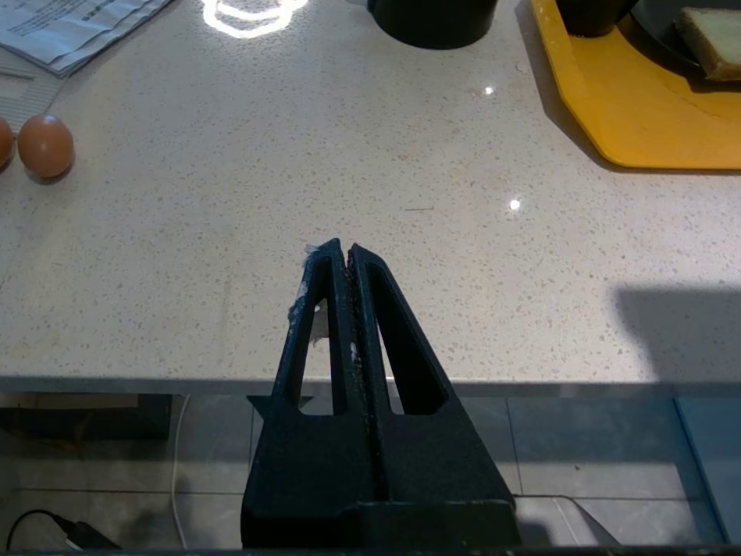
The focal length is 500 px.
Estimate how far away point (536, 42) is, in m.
0.547
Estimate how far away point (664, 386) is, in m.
0.363
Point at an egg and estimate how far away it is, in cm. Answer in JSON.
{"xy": [45, 148], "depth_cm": 42.7}
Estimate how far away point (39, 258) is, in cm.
41.1
